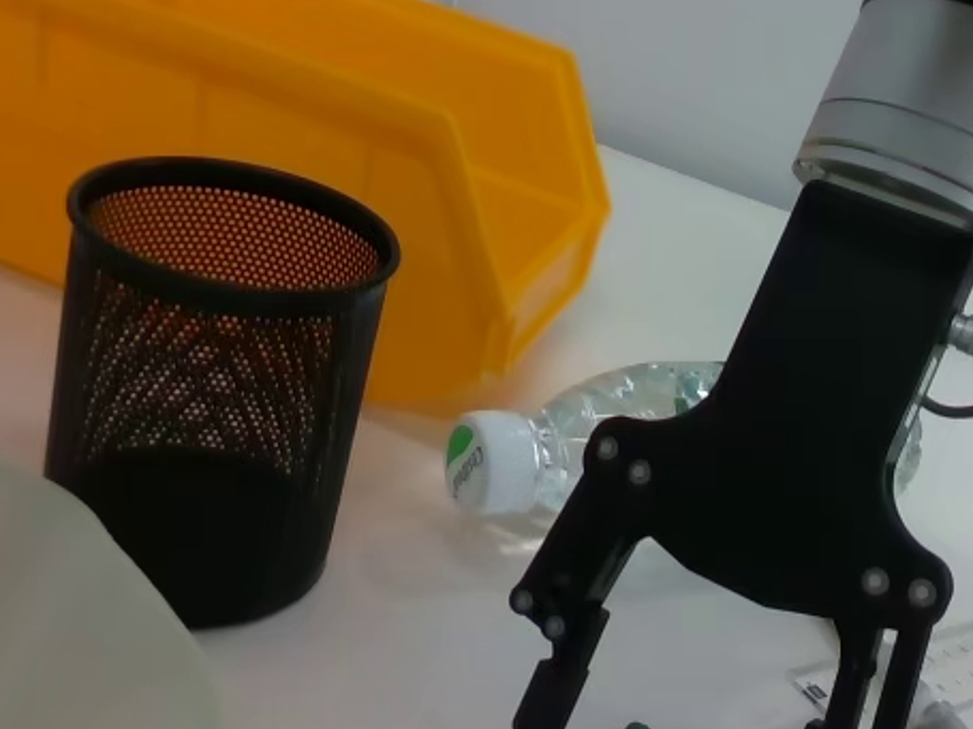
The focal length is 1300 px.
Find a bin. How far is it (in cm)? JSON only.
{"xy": [287, 95], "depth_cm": 42.9}
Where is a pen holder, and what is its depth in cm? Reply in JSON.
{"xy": [210, 390], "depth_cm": 32.0}
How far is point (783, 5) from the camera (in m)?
0.83
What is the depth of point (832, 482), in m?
0.26
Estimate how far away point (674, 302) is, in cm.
65.0
